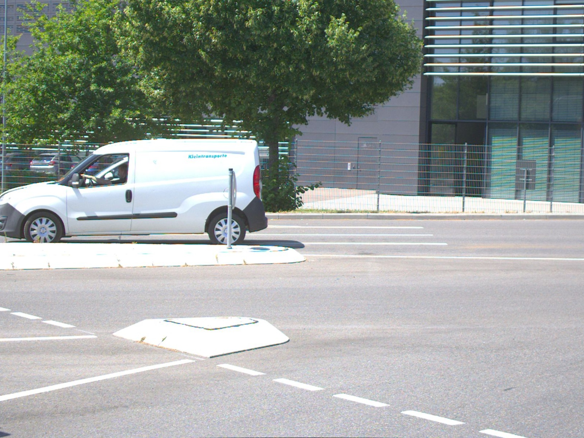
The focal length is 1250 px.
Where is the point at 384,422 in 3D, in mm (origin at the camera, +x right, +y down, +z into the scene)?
(610, 1326, 8213)

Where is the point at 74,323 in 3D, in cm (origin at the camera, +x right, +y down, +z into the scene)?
(-218, 105, 1254)

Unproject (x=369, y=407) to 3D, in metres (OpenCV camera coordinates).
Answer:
(0.54, 1.30, 8.66)

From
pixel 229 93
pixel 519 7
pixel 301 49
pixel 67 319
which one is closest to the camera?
pixel 67 319

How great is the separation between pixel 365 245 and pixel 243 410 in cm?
1408

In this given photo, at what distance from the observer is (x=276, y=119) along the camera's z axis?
30.9 metres

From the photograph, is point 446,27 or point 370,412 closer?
point 370,412

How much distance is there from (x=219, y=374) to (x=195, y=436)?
7.45ft

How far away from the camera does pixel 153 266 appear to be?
59.5 feet

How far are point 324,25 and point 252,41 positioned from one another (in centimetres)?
182

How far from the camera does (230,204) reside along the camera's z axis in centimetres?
2121

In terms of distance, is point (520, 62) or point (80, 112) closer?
point (80, 112)

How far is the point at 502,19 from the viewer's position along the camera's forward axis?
177ft

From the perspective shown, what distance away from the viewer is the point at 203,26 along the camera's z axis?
96.3ft

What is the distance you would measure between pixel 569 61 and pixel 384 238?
31.1 metres

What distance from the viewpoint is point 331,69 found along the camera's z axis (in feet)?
95.2

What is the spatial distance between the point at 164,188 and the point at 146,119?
2032 centimetres

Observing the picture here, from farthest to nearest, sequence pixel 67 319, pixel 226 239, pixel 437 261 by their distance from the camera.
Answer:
pixel 226 239 → pixel 437 261 → pixel 67 319

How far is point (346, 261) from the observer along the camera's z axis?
19608 mm

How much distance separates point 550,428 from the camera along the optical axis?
8179mm

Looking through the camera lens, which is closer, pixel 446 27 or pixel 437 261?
pixel 437 261

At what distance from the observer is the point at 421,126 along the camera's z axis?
5538 centimetres

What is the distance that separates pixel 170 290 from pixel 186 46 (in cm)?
1565
